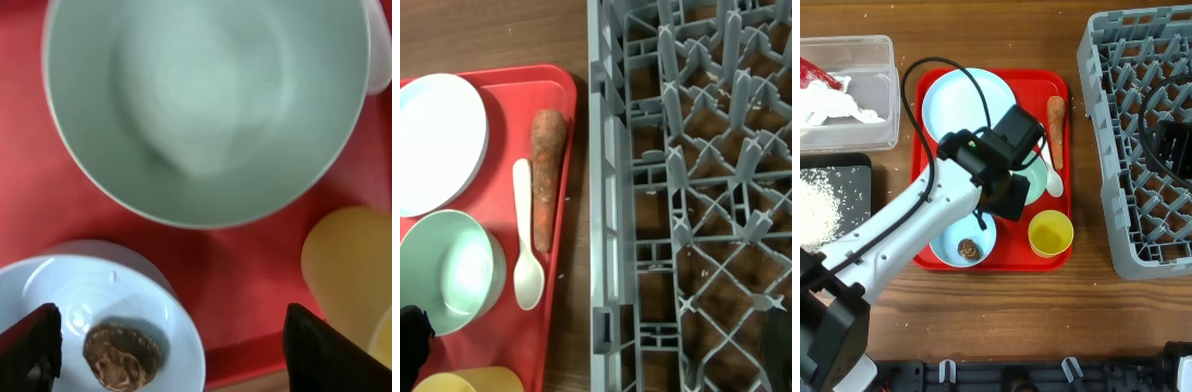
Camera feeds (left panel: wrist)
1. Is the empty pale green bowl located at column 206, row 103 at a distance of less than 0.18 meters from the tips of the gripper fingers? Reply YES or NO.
YES
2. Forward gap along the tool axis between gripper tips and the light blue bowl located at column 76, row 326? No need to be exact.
Something like 7 centimeters.
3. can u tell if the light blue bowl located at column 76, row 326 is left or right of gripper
Left, judging by the image.
